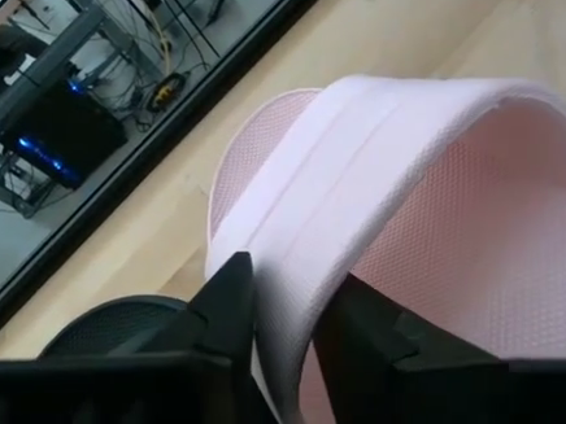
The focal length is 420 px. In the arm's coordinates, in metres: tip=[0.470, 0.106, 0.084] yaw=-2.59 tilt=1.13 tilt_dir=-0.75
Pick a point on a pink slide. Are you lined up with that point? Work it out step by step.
Pink slide: at (540, 259)
Going straight down, the gripper lands at: (281, 268)
Gap right in the picture ≈ 0.062 m
Gap up in the picture ≈ 0.008 m
Picture right, in the arm's axes = (cos(yaw), sin(yaw)) = (cos(-2.59), sin(-2.59)) = (-0.852, -0.524)
Picture up, in the arm's axes = (-sin(yaw), cos(yaw)) = (0.524, -0.852)
Move = gap right × picture right + gap up × picture up = 0.062 × (-0.852, -0.524) + 0.008 × (0.524, -0.852) = (-0.049, -0.039) m
Target = tip + move = (0.470, 0.106) + (-0.049, -0.039) = (0.421, 0.067) m
Distance to move = √((-0.049)² + (-0.039)²) = 0.063 m
Lined up (within 0.02 m)? 0.063 ≥ 0.02, so no
